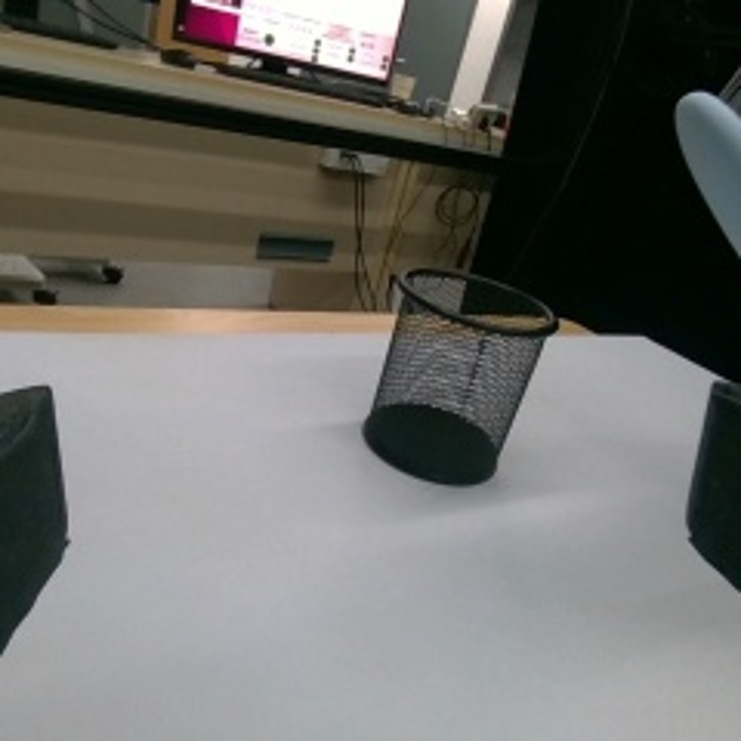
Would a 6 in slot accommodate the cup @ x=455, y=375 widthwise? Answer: yes
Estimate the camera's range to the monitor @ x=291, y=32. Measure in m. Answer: 1.743 m
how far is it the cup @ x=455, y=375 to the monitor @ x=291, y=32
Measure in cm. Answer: 165.6 cm
